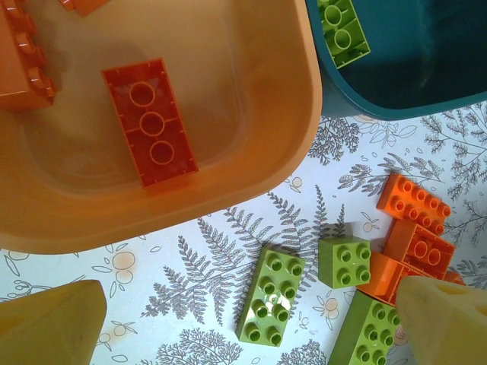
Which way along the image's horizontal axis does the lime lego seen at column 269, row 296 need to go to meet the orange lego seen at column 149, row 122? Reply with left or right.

left

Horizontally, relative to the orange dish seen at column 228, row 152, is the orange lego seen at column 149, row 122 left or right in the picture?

left

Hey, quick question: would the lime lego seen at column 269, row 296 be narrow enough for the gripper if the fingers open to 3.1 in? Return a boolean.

true

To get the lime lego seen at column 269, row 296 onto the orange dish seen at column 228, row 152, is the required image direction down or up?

up

